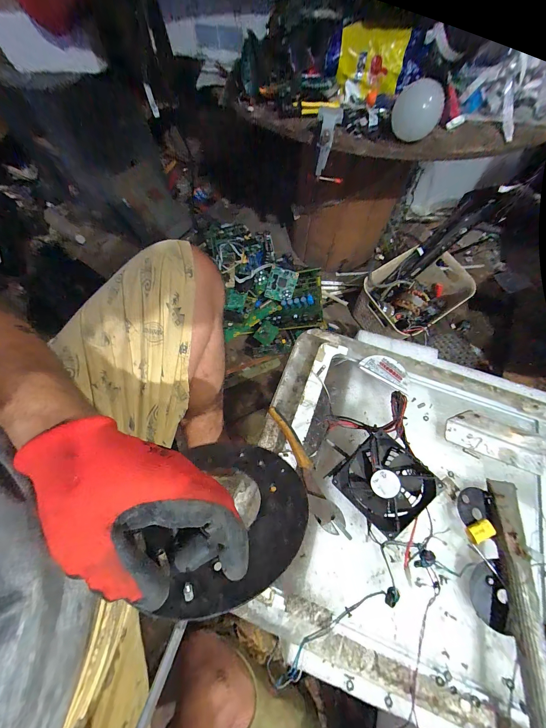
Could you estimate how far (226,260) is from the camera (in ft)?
2.705

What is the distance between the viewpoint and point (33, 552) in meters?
0.180

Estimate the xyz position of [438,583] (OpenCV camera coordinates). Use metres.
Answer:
(0.195, 0.258, 0.318)

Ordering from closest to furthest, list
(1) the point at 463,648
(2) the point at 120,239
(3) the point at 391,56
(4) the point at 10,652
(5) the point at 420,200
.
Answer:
1. (4) the point at 10,652
2. (1) the point at 463,648
3. (3) the point at 391,56
4. (2) the point at 120,239
5. (5) the point at 420,200

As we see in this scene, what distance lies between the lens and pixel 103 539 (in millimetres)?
160

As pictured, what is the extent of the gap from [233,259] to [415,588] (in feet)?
2.741

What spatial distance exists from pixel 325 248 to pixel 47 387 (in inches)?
34.17

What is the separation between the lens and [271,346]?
805mm

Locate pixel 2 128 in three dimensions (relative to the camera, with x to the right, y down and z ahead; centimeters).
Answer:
(-88.3, -77.1, 88.3)

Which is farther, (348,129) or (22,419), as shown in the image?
(348,129)

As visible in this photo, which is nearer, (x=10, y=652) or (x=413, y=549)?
(x=10, y=652)

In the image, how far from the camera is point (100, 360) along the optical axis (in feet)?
1.037

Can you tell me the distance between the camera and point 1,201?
1.004 meters

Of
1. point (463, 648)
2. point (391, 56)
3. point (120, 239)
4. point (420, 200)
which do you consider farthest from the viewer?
point (420, 200)

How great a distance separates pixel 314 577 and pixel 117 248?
1.183 metres

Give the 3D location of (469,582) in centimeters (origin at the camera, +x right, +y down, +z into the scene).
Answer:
(23.4, 26.1, 32.3)

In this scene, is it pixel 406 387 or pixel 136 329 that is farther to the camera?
pixel 406 387

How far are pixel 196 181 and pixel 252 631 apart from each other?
4.907 feet

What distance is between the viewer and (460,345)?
78.8 cm

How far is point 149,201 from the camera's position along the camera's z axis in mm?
922

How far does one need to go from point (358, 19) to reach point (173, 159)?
0.913 meters

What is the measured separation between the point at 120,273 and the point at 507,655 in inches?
24.68

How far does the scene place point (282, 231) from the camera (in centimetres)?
97.4
